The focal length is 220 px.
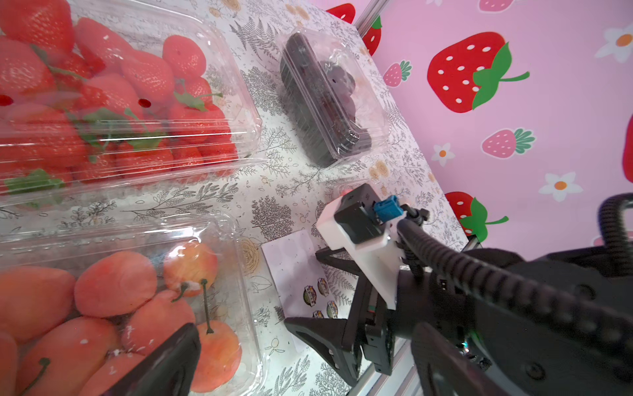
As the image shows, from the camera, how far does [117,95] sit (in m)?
0.167

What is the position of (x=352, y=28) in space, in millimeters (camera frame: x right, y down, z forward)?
(133, -506, 677)

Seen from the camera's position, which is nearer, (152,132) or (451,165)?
(152,132)

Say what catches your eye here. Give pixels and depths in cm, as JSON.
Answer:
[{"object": "orange-fruit box", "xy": [120, 308], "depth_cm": 14.6}]

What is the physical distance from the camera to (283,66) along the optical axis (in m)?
0.345

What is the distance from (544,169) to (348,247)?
617 mm

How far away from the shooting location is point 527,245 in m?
0.539

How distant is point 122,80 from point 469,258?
0.254 metres

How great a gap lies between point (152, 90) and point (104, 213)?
0.345 ft

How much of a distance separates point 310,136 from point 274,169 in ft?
0.257

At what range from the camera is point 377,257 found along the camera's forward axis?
0.149 meters

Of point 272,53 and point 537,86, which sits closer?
point 272,53

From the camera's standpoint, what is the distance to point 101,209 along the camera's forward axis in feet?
0.613

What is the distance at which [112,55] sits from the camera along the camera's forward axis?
0.583ft

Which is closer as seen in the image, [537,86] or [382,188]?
[382,188]

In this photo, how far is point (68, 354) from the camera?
12.1 centimetres

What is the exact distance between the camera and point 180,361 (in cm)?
8.0

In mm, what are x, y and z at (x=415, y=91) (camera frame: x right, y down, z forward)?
(322, -321, 670)
